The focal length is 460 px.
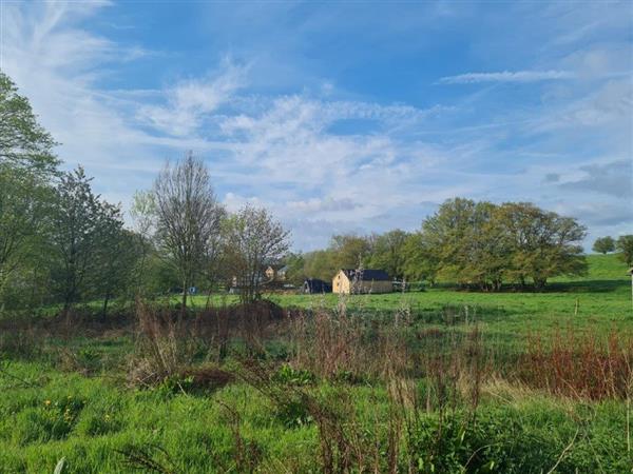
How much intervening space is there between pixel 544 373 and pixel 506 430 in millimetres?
4160

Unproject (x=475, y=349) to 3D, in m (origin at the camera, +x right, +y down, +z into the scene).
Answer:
(1.48, 1.05, 4.34)

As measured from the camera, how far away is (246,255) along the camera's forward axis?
72.2 feet

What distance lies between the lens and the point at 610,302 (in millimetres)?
34750

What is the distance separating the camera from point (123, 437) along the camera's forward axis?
466 centimetres

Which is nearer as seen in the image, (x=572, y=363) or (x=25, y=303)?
(x=572, y=363)

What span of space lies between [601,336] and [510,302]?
1064 inches

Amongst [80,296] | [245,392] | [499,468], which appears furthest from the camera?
[80,296]

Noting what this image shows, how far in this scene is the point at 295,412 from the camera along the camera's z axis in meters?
5.54

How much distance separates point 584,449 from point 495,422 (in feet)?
2.47

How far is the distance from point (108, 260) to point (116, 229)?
1513 mm

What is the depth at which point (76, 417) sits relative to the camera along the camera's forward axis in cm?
566

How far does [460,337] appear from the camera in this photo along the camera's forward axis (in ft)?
34.6

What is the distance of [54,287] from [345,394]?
19.7m

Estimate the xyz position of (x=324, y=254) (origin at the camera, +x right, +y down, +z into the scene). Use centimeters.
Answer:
(126, 278, 7425)

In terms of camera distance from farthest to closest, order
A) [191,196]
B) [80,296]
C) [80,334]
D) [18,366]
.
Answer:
1. [191,196]
2. [80,296]
3. [80,334]
4. [18,366]

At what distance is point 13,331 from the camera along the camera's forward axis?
12328 millimetres

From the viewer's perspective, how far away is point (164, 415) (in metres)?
5.58

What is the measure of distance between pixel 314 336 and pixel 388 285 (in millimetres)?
58475

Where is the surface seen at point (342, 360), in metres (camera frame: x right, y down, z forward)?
(0.43, 2.09, 7.82)

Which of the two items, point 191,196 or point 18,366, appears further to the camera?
point 191,196

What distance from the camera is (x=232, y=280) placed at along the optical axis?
2117 cm

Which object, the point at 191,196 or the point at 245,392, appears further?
the point at 191,196
